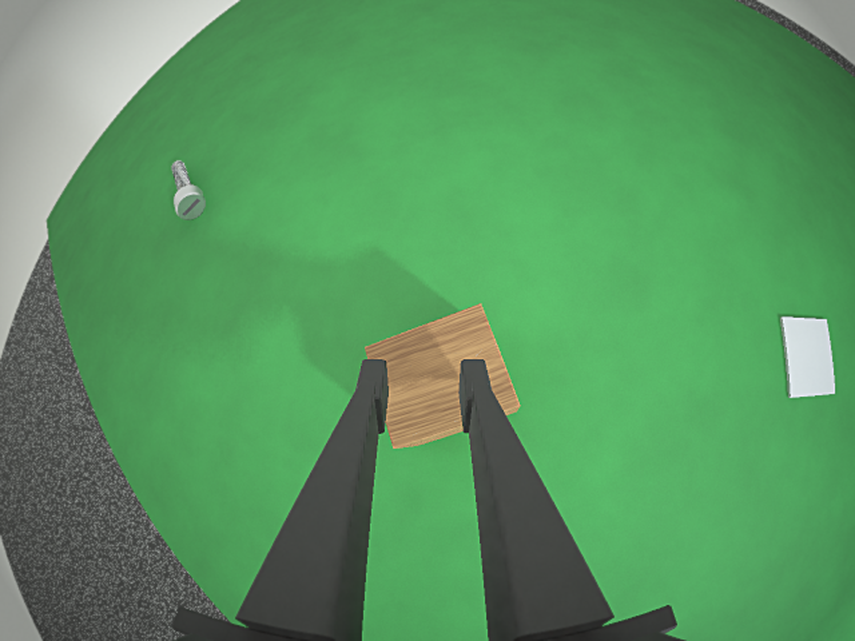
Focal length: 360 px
(1) How far across, left or right, is the bolt from the jaws? Tell me briefly.
Solution: 211mm left, approximately.
(2) Horizontally speaking, is the tile at pixel (807,357) right of the tool tip?
Solution: Yes
(3) So is the surface at (344,104) closer to the fingertips, or the block at pixel (436,375)? Tell me briefly.
Solution: Looks like the block at pixel (436,375).
(4) L/R offset to the surface at (547,258) from the tips? Tell me briefly.
Solution: Roughly 73mm right for the surface at (547,258).
(5) Hey, is the surface at (461,446) within 30mm of your fingertips right now?
Solution: No
(6) Measured only along the gripper's pointing direction, how far away from the fingertips is the bolt? Tell me briefly.
Solution: Approximately 178mm.
